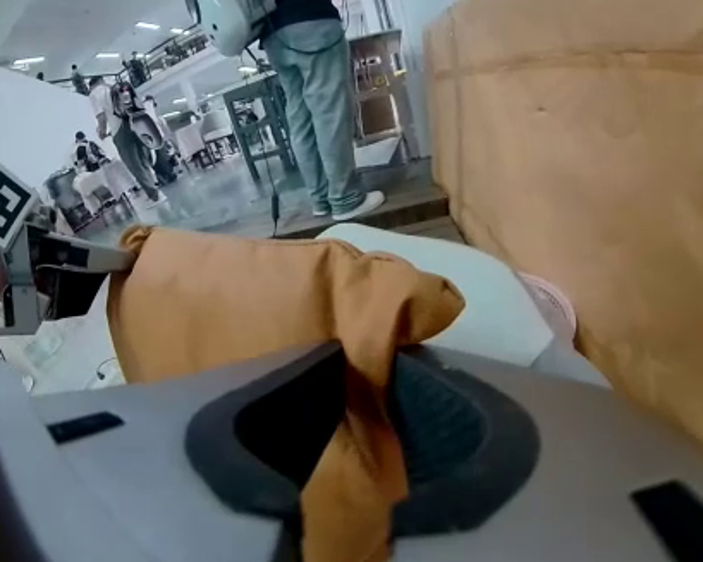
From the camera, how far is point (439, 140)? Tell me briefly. The photo places point (439, 140) at a depth of 42.0 inches.
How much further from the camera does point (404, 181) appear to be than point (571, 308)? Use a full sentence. Seen from the camera, point (404, 181) lies further off than point (571, 308) by about 34.0 inches.
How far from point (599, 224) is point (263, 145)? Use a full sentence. A straight line from point (263, 145) to point (599, 224) would be 82.0 inches long.
